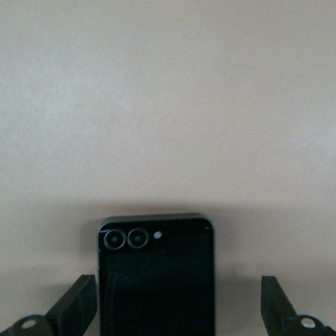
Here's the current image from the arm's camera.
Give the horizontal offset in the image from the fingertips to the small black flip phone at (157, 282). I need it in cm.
1.0 centimetres to the left.

